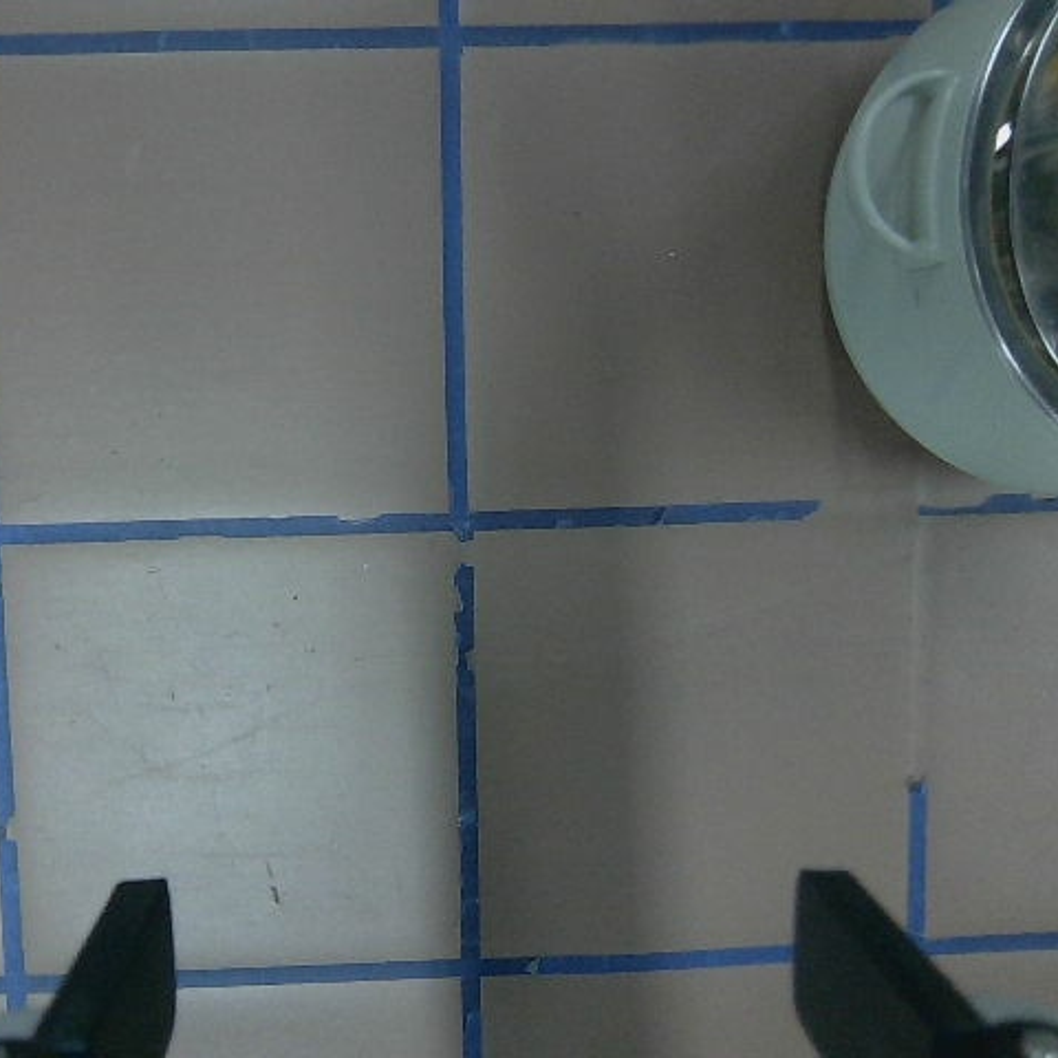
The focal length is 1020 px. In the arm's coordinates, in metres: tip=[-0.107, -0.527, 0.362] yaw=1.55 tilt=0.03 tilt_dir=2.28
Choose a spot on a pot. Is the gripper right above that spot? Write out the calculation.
Pot: at (942, 331)
Going straight down, the gripper lands at: (404, 584)
Gap right in the image ≈ 0.218 m
Gap up in the image ≈ 0.116 m
Image right, in the arm's axes = (cos(yaw), sin(yaw)) = (cos(1.55), sin(1.55)) = (0.021, 1.000)
Image up, in the arm's axes = (-sin(yaw), cos(yaw)) = (-1.000, 0.021)
Move = gap right × image right + gap up × image up = 0.218 × (0.021, 1.000) + 0.116 × (-1.000, 0.021) = (-0.111, 0.220) m
Goal = tip + move = (-0.107, -0.527) + (-0.111, 0.220) = (-0.218, -0.307) m
Distance to move = √((-0.111)² + 0.220²) = 0.246 m
Lined up (within 0.02 m)? 0.246 ≥ 0.02, so no
